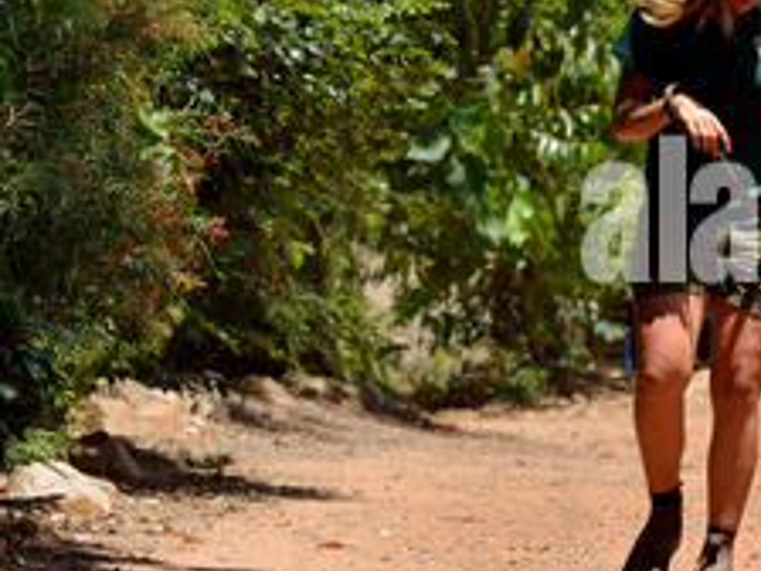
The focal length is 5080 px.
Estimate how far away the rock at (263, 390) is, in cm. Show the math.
Edge pixels: (238, 386), (293, 396)
Real size ~ 27.4 cm
Size in the image = sqrt((293 - 238)**2 + (396 - 386)**2) = 56 px
Distance = focal length * real size / size in the image = 5080 * 27.4 / 56 = 2485.6 cm
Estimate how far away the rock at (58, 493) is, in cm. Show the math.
Edge pixels: (0, 479), (116, 503)
Real size ~ 37.6 cm
Size in the image = sqrt((116 - 0)**2 + (503 - 479)**2) = 118 px
Distance = focal length * real size / size in the image = 5080 * 37.6 / 118 = 1618.7 cm
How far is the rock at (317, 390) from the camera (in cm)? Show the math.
Edge pixels: (284, 381), (359, 394)
Real size ~ 39.0 cm
Size in the image = sqrt((359 - 284)**2 + (394 - 381)**2) = 76 px
Distance = focal length * real size / size in the image = 5080 * 39.0 / 76 = 2606.8 cm
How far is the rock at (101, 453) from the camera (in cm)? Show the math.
Edge pixels: (71, 447), (142, 475)
Real size ~ 28.0 cm
Size in the image = sqrt((142 - 71)**2 + (475 - 447)**2) = 76 px
Distance = focal length * real size / size in the image = 5080 * 28.0 / 76 = 1871.6 cm
